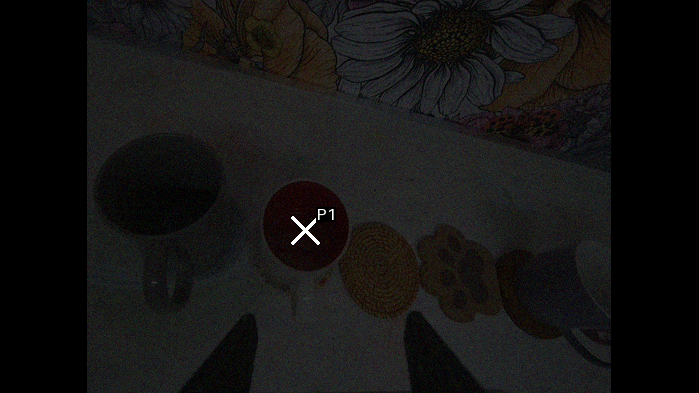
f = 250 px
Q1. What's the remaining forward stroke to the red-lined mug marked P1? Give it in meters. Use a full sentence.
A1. Looking down the gripper's axis, the fingertips are behind the red-lined mug marked P1 by 0.188 metres.

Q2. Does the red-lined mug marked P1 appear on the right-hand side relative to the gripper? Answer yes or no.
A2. No

